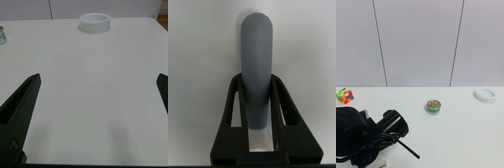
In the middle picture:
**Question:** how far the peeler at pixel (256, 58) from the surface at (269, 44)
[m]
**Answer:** Around 0.014 meters.

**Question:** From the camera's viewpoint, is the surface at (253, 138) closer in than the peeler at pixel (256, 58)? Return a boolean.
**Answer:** False

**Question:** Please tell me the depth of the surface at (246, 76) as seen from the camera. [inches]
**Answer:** Around 4.5 inches.

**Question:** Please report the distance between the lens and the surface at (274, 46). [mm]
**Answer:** Around 130 millimeters.

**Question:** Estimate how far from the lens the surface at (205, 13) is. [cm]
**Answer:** Around 12.2 centimeters.

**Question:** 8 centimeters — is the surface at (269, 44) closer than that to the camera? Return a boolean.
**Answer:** False

